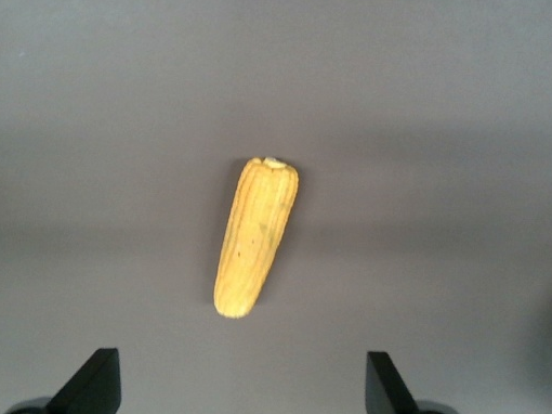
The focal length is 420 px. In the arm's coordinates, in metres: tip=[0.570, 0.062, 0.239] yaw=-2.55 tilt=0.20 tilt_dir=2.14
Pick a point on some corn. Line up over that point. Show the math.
Corn: pixel (257, 237)
Where the gripper would land: (259, 207)
Error right in the picture ≈ -0.003 m
Error up in the picture ≈ -0.028 m
Picture right, in the arm's axes = (cos(yaw), sin(yaw)) = (cos(-2.55), sin(-2.55)) = (-0.830, -0.558)
Picture up, in the arm's axes = (-sin(yaw), cos(yaw)) = (0.558, -0.830)
Move = error right × picture right + error up × picture up = -0.003 × (-0.830, -0.558) + (-0.028) × (0.558, -0.830) = (-0.013, 0.025) m
Target = tip + move = (0.570, 0.062) + (-0.013, 0.025) = (0.557, 0.087) m
Length of the move = √((-0.013)² + 0.025²) = 0.028 m
Lined up before the move (within 0.02 m)? 0.028 ≥ 0.02, so no
